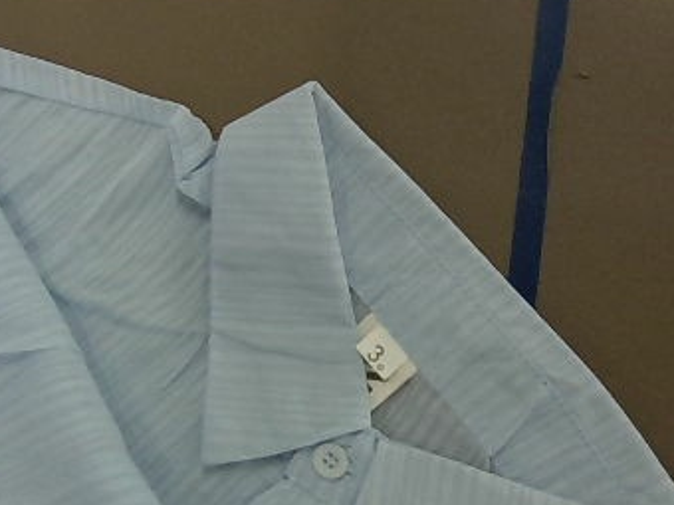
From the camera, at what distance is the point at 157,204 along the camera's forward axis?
335 millimetres

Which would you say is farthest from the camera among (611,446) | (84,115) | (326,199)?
(84,115)

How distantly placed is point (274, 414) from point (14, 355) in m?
0.10

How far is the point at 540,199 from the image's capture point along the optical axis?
12.05 inches

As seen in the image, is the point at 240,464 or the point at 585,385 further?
the point at 240,464

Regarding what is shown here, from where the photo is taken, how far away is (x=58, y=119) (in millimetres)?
348

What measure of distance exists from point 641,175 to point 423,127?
73 mm

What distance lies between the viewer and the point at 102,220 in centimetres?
33.9

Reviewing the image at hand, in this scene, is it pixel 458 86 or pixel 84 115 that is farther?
pixel 84 115

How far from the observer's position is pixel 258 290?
32.0cm

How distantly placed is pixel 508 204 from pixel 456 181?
0.02 m

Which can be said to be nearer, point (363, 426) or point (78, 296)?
point (363, 426)

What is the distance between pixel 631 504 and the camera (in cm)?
28.5

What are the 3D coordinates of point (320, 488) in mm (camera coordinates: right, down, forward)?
(-6, 80, 309)

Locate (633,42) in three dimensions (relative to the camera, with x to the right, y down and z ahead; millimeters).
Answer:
(97, -69, 305)

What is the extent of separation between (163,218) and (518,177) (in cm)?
12.7

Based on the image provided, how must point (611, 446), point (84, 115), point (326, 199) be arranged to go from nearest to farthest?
point (611, 446), point (326, 199), point (84, 115)

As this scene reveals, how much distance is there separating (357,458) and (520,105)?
130 mm

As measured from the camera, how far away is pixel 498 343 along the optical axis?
301 mm

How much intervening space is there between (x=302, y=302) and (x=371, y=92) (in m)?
0.08

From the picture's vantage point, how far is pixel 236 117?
334mm

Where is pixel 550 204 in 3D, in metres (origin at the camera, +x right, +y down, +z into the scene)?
(0.070, -0.016, 0.305)

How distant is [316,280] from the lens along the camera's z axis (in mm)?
315
